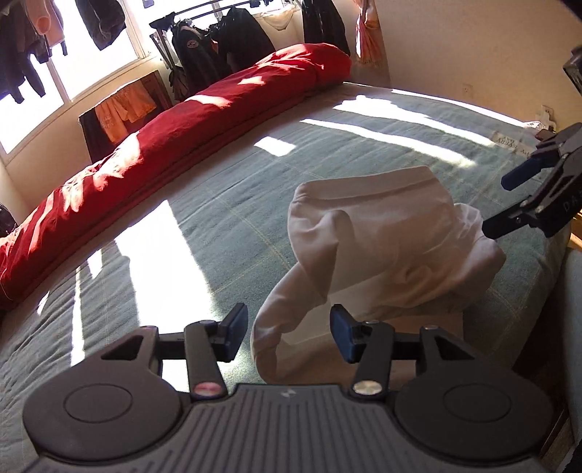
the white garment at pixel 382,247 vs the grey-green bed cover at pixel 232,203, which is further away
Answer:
The grey-green bed cover.
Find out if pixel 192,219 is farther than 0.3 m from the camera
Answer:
Yes.
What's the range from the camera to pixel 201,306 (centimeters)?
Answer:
36.0 cm.
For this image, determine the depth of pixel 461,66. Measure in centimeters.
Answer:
119.6 cm.
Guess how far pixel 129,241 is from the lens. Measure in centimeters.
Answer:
57.1 cm.
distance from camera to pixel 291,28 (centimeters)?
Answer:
203.4 cm.
